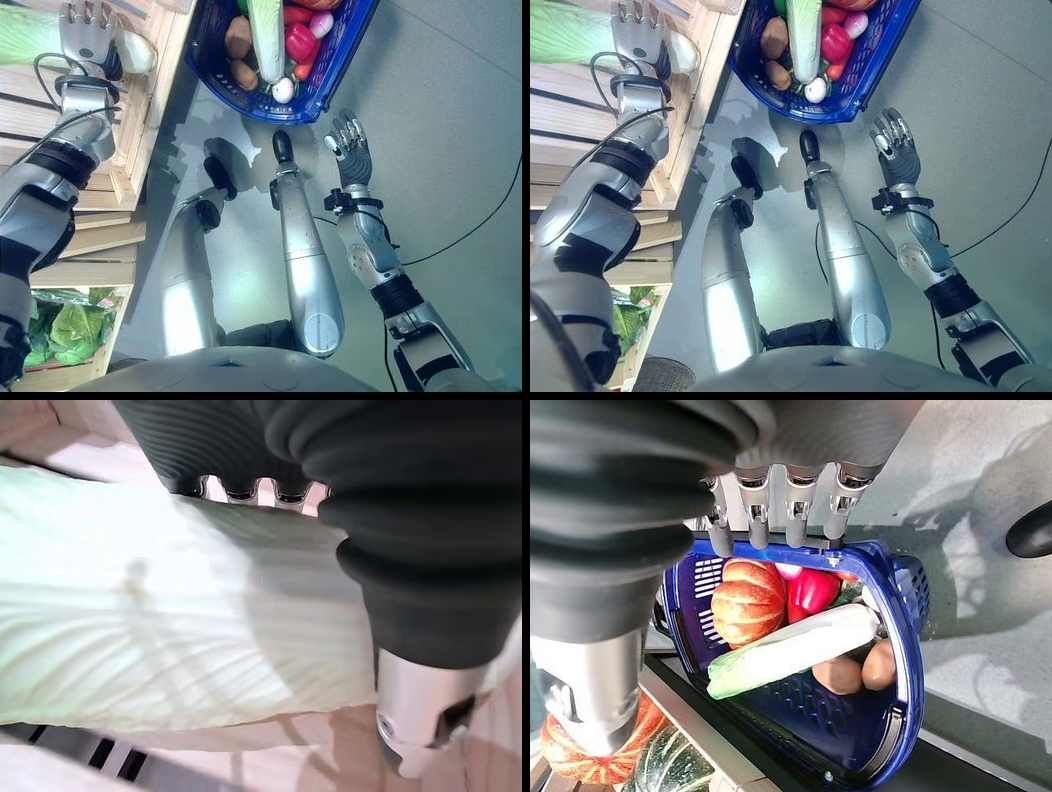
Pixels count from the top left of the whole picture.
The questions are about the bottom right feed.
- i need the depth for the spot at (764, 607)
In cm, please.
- The camera is 50.6 centimeters from the spot at (764, 607).
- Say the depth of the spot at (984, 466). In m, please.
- The spot at (984, 466) sits about 0.465 meters away.
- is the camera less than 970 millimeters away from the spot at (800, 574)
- Yes.
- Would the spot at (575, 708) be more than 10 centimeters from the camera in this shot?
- No.
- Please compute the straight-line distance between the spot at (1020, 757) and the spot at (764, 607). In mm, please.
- Straight line: 629 millimeters.
